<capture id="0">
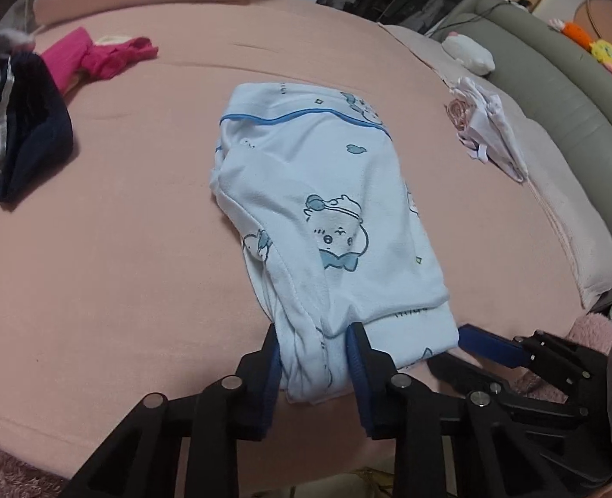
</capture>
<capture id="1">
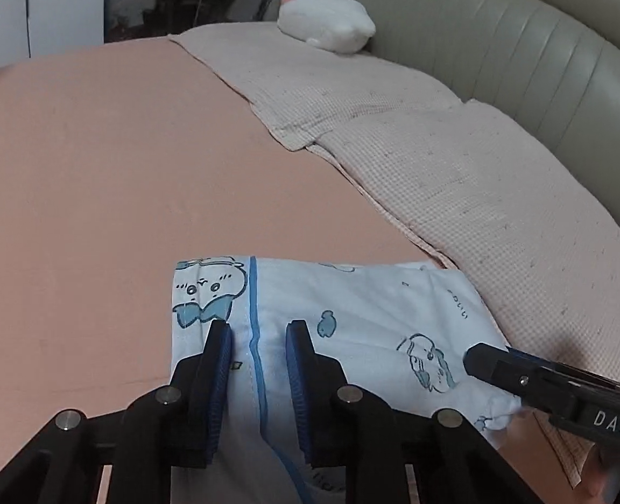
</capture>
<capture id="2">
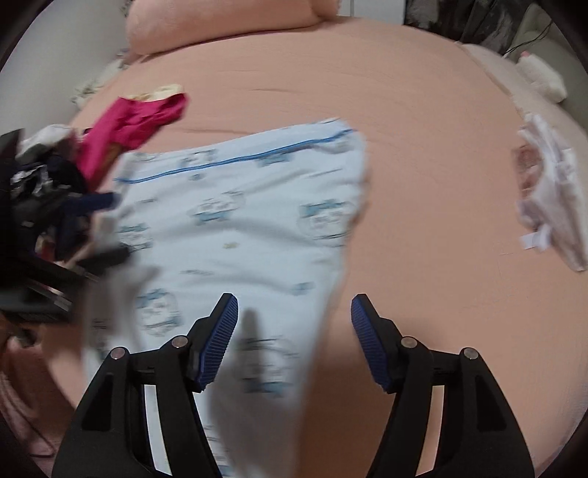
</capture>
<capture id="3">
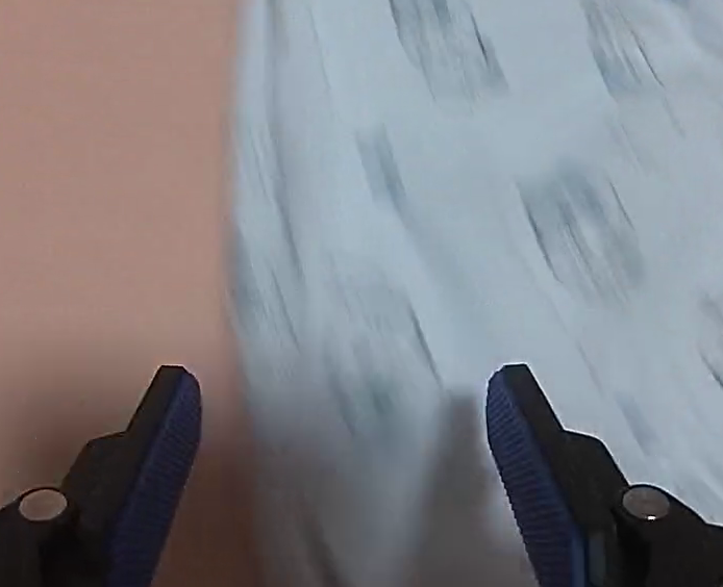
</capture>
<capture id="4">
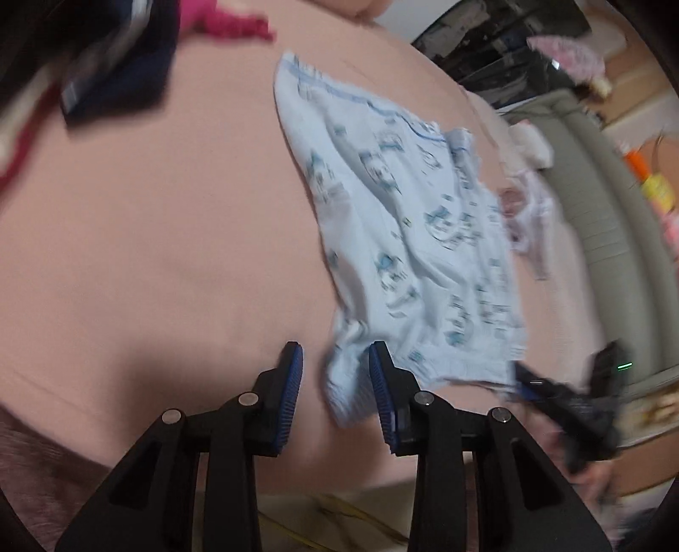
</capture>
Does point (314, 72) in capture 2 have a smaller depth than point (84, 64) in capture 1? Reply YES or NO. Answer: YES
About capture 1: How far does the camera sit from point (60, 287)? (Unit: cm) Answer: 19.5 centimeters
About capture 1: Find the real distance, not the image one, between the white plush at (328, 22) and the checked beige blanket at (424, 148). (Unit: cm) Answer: 42.9 centimeters
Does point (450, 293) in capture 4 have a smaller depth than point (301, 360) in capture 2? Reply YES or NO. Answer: NO
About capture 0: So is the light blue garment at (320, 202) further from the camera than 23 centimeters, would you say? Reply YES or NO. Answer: NO
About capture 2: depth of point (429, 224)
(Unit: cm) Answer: 15.3 centimeters
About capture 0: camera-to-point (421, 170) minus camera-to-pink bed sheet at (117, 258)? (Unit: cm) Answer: 13.0 centimeters
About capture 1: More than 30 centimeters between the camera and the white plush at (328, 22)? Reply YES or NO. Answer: YES
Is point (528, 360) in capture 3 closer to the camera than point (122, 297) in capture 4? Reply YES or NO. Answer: NO
